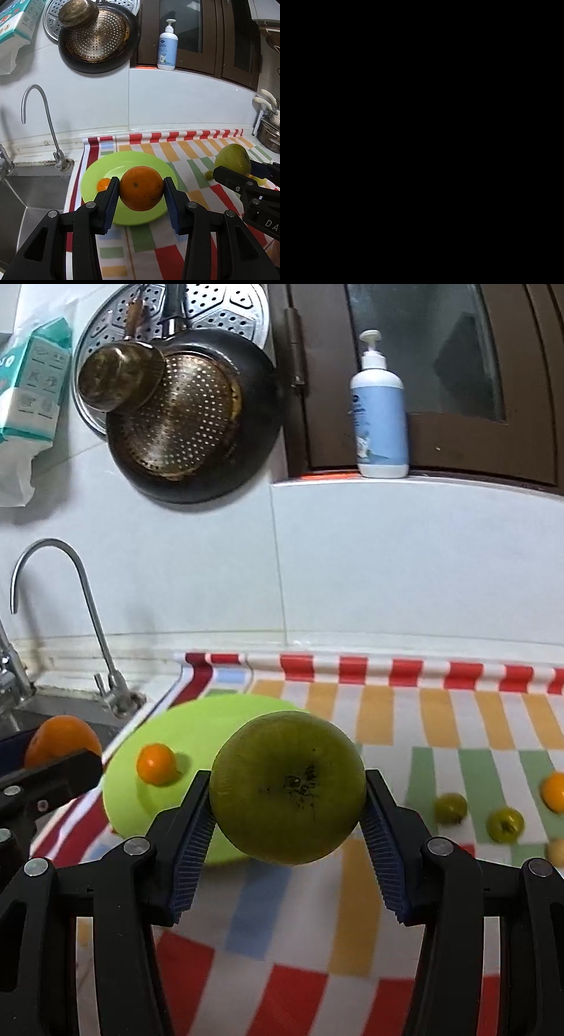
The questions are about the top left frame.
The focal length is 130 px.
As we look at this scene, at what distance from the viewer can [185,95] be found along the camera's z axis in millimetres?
422

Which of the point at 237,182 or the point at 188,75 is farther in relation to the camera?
the point at 188,75

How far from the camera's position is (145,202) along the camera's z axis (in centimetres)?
9.8

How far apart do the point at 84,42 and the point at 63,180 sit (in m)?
0.374

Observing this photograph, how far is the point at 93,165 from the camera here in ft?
1.071

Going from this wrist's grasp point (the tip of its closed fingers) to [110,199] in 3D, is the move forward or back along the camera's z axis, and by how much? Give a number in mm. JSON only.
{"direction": "back", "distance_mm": 46}

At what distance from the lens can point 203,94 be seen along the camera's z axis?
429 mm

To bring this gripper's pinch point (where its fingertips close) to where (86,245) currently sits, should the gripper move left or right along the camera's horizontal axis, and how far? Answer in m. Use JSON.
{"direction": "left", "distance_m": 0.026}

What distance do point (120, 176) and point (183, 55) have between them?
1.552 ft

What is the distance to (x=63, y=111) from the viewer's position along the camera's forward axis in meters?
0.367

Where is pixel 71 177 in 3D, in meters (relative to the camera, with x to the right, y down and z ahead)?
(-0.184, 0.098, 0.312)

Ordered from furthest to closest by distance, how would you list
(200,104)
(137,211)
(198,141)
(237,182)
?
(198,141), (200,104), (137,211), (237,182)

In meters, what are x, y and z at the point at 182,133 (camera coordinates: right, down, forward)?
(0.154, -0.026, 0.464)

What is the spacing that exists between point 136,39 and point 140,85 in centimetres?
14.7

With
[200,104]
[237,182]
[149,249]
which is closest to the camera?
[237,182]

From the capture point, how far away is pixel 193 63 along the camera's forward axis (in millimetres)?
428

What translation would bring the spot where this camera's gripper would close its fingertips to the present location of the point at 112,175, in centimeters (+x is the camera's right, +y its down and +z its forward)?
(-7.1, 4.7, 18.9)

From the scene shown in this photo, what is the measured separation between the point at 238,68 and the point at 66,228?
30.75 inches

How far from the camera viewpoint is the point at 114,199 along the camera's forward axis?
9.2cm

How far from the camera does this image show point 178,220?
65 mm

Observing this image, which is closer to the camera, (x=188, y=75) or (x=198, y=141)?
(x=188, y=75)

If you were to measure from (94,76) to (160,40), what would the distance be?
0.778ft

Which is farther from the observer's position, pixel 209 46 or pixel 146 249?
pixel 209 46

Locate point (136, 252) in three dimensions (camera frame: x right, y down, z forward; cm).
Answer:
(-0.7, 18.6, 16.2)

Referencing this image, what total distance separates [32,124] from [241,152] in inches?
21.83

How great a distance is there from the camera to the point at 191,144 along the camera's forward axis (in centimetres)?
46.3

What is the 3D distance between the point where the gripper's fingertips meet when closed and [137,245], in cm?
14.6
